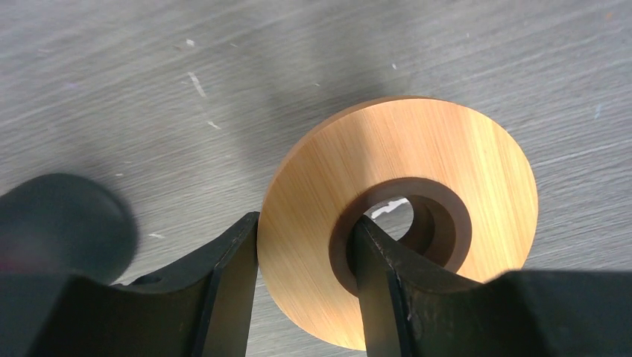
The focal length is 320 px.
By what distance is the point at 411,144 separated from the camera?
12.0 centimetres

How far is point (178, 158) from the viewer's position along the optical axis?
0.218 metres

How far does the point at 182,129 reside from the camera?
21.2 cm

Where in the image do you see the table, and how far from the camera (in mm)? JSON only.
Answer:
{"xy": [112, 67], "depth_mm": 202}

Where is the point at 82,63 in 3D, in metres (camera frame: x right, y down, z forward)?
(-0.145, -0.075, 0.202)

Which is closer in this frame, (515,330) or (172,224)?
(515,330)

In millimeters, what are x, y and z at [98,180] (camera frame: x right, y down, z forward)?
(-150, -2, 225)

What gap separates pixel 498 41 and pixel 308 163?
0.152 metres

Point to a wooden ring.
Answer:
(447, 149)

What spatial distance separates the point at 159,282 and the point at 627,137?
0.902 ft

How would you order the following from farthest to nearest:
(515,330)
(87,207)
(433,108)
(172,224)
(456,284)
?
(172,224), (87,207), (433,108), (456,284), (515,330)

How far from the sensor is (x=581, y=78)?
19.4cm

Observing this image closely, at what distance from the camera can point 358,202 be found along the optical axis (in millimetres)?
127

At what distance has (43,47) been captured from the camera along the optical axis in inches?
7.85

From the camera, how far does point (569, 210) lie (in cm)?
22.0

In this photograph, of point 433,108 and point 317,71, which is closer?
point 433,108

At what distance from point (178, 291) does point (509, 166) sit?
4.87 inches

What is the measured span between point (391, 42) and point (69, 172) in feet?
0.765

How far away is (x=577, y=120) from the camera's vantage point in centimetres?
20.2
